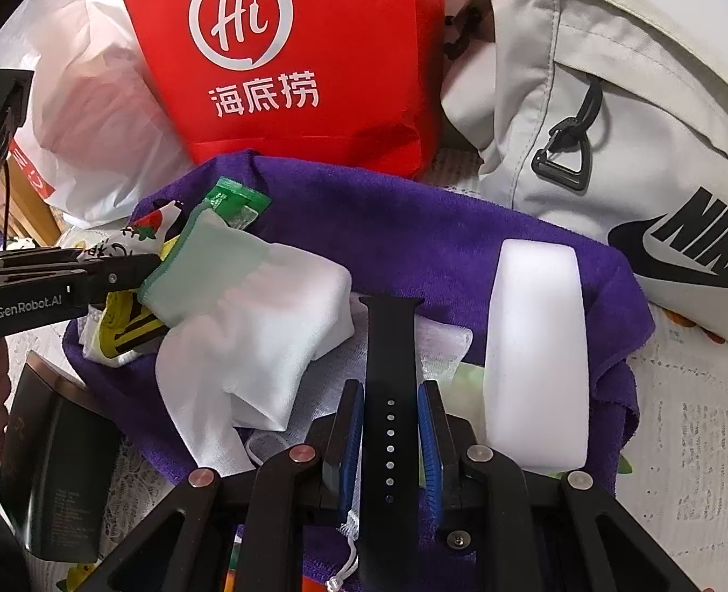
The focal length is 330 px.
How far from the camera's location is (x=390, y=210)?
0.211 m

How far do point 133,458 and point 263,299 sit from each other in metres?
0.142

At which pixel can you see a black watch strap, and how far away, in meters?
(390, 370), 0.128 meters

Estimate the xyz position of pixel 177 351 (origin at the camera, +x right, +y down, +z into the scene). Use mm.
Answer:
(-84, 24, 130)

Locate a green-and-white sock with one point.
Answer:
[255, 306]

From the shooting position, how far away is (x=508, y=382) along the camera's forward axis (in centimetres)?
8.3

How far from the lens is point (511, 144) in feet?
0.540

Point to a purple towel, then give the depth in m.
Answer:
(411,220), 0.207 m

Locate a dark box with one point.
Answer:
(56, 467)

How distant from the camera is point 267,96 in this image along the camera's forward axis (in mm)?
198

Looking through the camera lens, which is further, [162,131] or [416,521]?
[162,131]

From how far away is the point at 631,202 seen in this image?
125 mm

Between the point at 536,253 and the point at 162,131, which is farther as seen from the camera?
the point at 162,131

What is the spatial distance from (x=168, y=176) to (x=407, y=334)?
0.297 meters

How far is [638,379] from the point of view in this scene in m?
0.142

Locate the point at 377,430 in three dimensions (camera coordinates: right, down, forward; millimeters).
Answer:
(4, 48, 113)

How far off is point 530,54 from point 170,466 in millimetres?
269

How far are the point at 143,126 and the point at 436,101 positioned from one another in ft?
0.877

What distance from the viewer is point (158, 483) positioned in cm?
14.5

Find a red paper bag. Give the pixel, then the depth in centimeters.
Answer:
(298, 47), 16.1 centimeters

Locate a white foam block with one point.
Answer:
(537, 360)

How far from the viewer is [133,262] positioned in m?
0.151

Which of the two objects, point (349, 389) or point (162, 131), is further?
point (162, 131)
